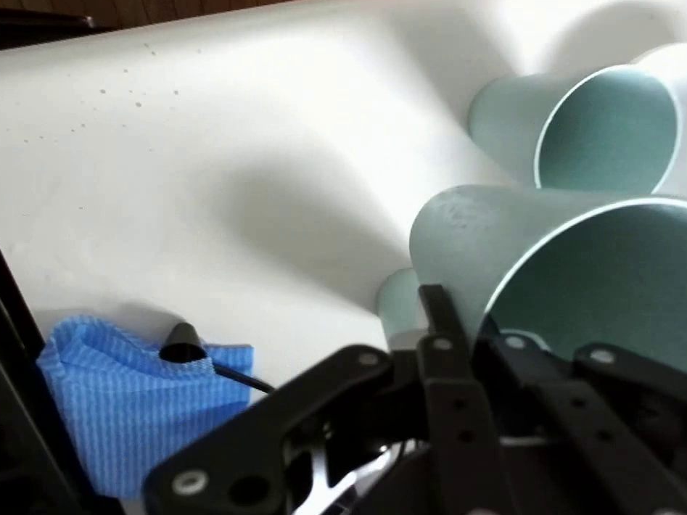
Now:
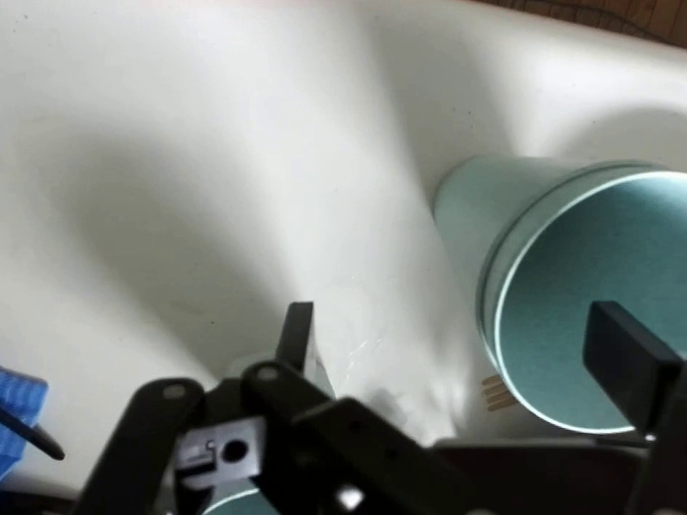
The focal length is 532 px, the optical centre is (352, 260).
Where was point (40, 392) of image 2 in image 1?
[250, 353]
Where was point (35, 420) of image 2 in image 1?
[252, 371]
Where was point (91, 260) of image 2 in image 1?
[256, 253]
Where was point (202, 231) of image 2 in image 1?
[322, 207]
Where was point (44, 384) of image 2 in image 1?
[250, 347]
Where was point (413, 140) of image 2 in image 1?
[445, 92]
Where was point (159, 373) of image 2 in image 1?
[322, 313]
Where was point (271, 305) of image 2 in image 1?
[383, 241]
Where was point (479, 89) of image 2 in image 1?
[480, 40]
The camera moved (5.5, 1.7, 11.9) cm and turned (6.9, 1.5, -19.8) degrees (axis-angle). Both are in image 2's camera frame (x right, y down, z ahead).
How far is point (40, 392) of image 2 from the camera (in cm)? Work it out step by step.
Same point in image 1: (250, 353)
Lens distortion: small
With the camera's turn undone = (250, 353) rotated by (-6.9, -1.5, 19.8) degrees = (196, 376)
Parallax in x = 196 − 40 = 156 px
Pixels from centre = 196 − 352 = -156 px
Depth = (focal length × move right − pixels from centre × move ahead) ÷ parallax = (532 × 5.5 − (-156) × 11.9) ÷ 156 = (2926 − (-1856.4)) ÷ 156 = 4782.4 ÷ 156 = 30.7 cm
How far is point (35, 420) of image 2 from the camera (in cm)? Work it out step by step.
Same point in image 1: (252, 371)
Lens distortion: small
With the camera's turn undone = (252, 371) rotated by (-6.9, -1.5, 19.8) degrees = (191, 395)
Parallax in x = 191 − 35 = 156 px
Pixels from centre = 191 − 352 = -161 px
Depth = (focal length × move right − pixels from centre × move ahead) ÷ parallax = (532 × 5.5 − (-161) × 11.9) ÷ 156 = (2926 − (-1915.9)) ÷ 156 = 4841.9 ÷ 156 = 31.0 cm
